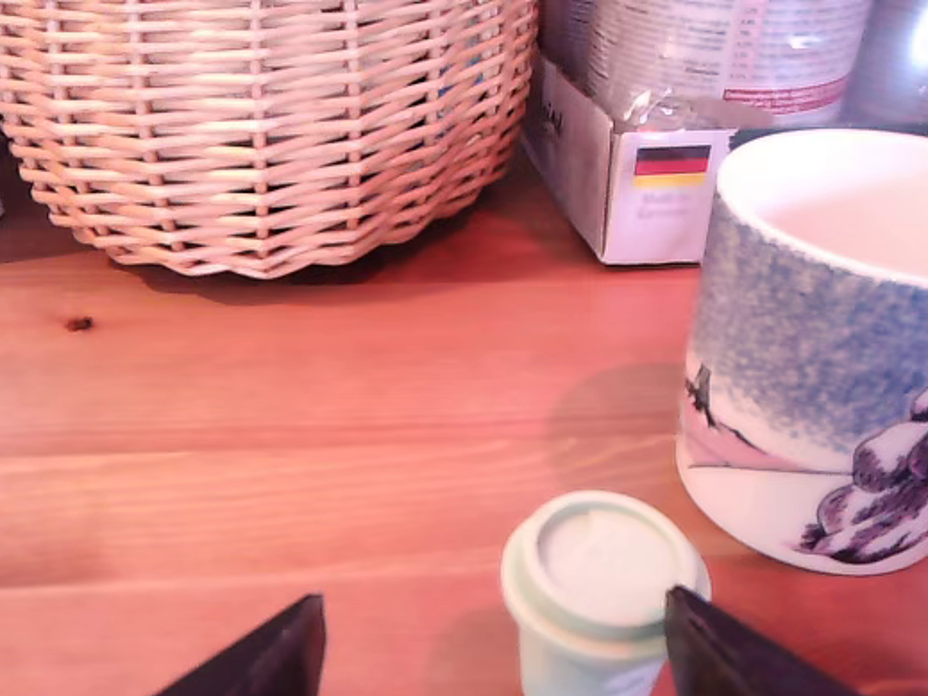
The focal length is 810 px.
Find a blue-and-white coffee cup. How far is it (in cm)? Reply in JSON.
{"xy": [857, 358], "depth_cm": 15.9}
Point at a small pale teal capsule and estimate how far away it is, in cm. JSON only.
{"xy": [598, 618], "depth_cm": 13.0}
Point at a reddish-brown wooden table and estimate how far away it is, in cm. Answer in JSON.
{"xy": [240, 466], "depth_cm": 22.6}
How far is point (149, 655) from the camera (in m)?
0.177
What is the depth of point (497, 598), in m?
0.190
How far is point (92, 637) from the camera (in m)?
0.180
